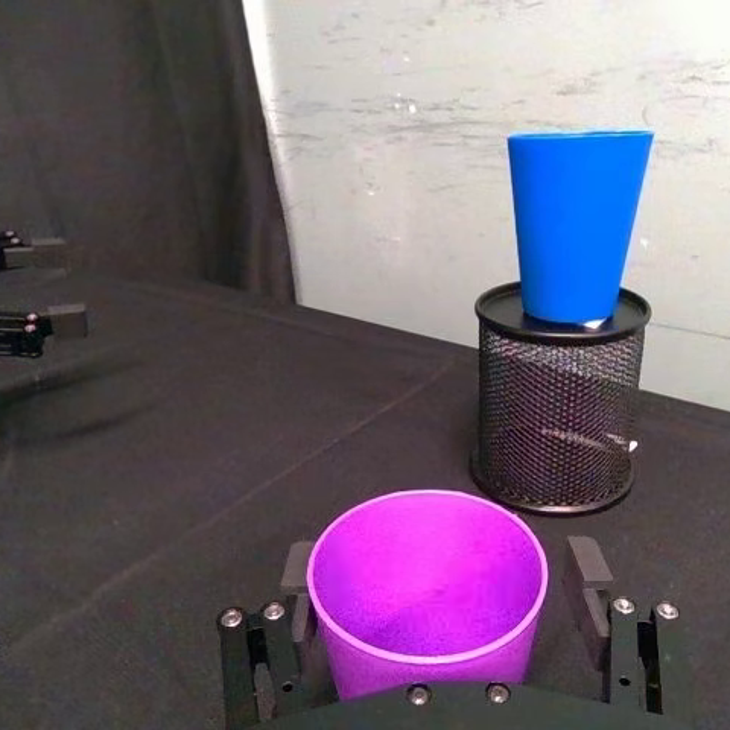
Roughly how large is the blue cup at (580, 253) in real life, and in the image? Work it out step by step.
Real size ≈ 8.5 cm
Endpoints: (580, 133), (580, 323)
Size in pixels = 323 - 133 = 190 px
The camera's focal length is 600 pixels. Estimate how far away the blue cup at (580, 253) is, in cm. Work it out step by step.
Distance from the camera = focal length × real size / size in pixels = 600 × 8.5 / 190 = 26.8 cm
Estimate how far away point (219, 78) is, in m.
0.901
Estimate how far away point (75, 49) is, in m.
0.760
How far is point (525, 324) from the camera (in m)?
0.280
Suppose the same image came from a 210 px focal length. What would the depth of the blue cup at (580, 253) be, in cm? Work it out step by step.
Distance from the camera = focal length × real size / size in pixels = 210 × 8.5 / 190 = 9.4 cm
